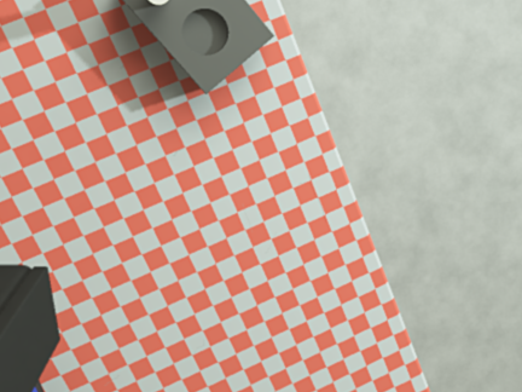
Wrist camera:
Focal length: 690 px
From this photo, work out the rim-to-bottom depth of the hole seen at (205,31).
0.006 m.
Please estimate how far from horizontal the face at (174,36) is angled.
0 degrees.
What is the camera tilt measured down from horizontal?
73 degrees.
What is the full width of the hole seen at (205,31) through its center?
0.026 m.
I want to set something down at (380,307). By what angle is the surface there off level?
0 degrees.
